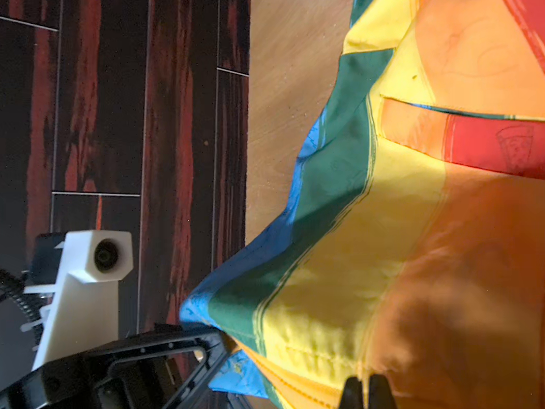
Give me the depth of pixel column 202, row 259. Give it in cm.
68.9 cm
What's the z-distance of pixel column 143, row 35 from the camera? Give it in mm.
657 mm
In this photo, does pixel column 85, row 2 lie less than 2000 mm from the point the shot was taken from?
yep
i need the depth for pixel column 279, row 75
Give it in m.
0.491 m
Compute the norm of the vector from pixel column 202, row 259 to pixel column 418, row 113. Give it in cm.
56.4 cm
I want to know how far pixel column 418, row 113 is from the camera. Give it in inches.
7.0 in
